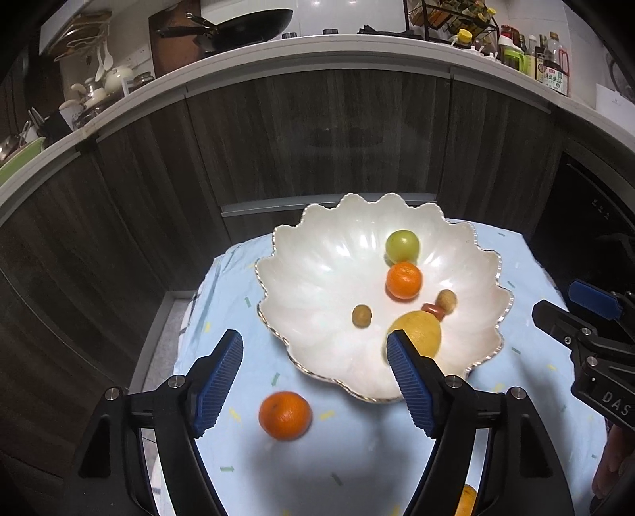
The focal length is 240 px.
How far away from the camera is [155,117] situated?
16.08 inches

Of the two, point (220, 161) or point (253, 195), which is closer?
point (220, 161)

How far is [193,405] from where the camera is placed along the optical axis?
63 mm

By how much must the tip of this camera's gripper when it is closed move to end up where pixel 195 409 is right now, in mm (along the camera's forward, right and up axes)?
(-68, -38, -10)

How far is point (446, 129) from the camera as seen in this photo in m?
0.434

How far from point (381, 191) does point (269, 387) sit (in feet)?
1.687

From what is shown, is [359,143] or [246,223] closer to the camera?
[359,143]

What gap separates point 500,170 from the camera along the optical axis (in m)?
0.478

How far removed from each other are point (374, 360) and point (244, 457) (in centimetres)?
16.5

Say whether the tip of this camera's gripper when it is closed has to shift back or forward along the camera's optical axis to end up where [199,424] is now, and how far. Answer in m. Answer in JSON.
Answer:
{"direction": "back", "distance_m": 0.070}

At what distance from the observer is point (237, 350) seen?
0.345 ft

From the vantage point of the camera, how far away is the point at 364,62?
13.71 inches

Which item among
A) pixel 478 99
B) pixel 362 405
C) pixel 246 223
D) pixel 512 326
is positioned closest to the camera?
pixel 362 405

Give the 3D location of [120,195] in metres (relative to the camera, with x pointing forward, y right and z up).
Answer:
(0.555, -0.606, 0.233)

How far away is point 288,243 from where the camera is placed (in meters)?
0.305

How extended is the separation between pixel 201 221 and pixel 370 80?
0.568 metres

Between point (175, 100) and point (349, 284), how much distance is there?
548mm

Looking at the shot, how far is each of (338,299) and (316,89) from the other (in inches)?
16.42

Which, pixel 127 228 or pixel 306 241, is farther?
pixel 127 228

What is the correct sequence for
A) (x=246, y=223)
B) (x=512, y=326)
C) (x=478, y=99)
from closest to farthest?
(x=512, y=326) → (x=478, y=99) → (x=246, y=223)

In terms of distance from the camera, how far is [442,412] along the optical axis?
0.061 metres

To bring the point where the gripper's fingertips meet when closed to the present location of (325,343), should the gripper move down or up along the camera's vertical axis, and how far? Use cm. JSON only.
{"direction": "down", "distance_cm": 4.3}

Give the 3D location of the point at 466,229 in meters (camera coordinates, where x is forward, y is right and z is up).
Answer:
(0.281, 0.204, 0.055)

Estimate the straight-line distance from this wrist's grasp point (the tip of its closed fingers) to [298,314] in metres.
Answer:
0.139

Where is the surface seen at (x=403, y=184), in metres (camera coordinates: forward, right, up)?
(0.553, 0.221, 0.214)

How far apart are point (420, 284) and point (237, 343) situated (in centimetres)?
22.8

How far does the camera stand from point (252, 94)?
40.3 cm
